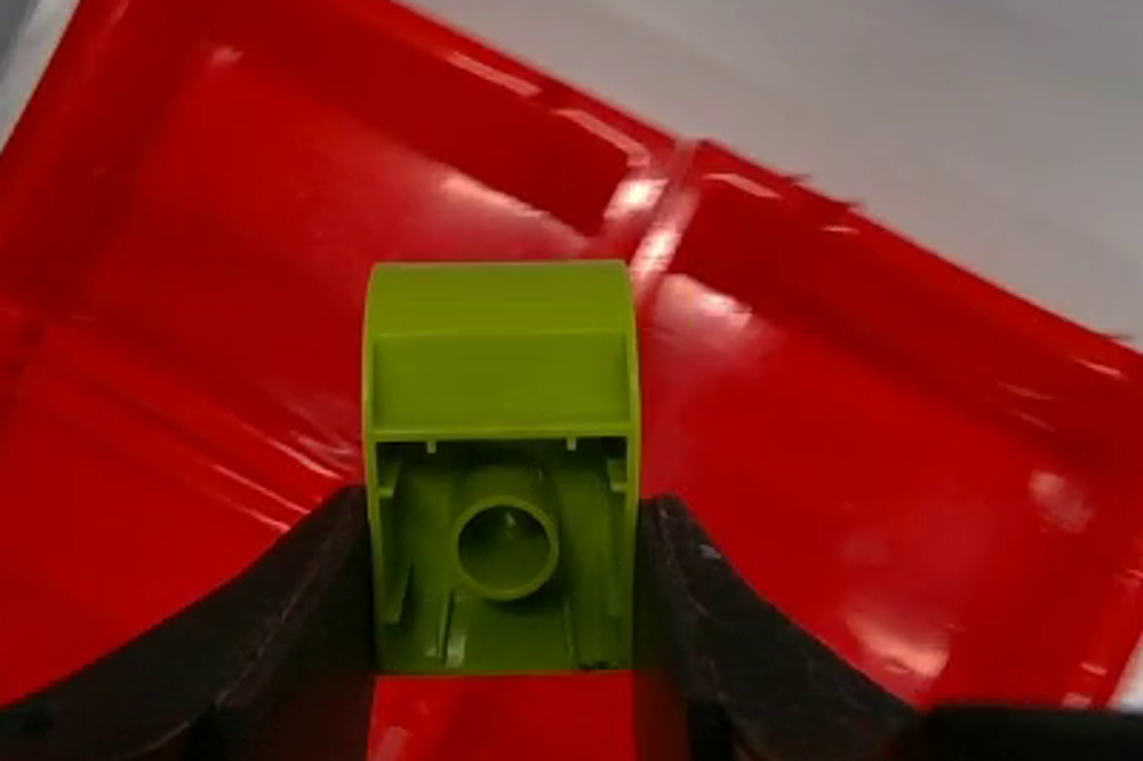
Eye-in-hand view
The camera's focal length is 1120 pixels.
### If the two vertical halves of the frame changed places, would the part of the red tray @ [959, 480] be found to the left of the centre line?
yes

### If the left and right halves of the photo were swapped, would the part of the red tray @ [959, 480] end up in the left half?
yes

